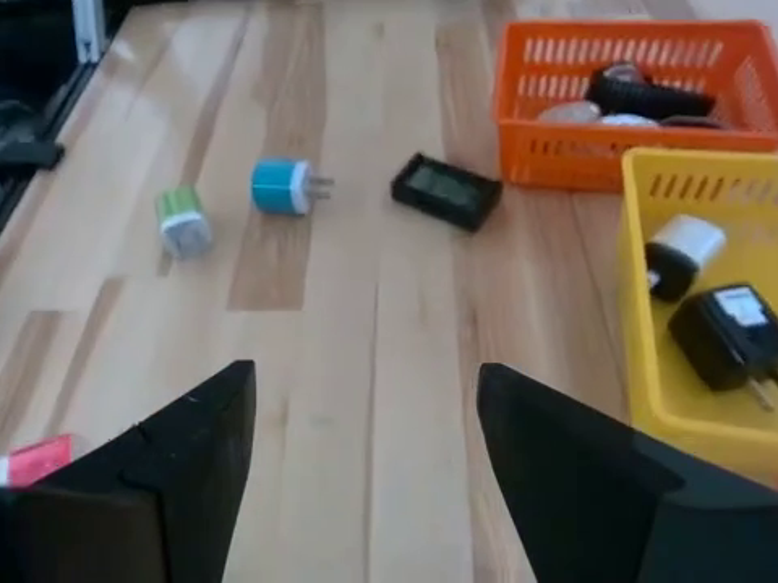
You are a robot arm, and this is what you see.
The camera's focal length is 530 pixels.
Suppose another picture is butted against this photo's right edge. Is the black plug adapter nearer that shared border than the opposite edge?
Options: yes | no
yes
From the camera's view, which way would the black plug adapter have to be slid to move it away from the gripper, left or right?
Options: left | right
right
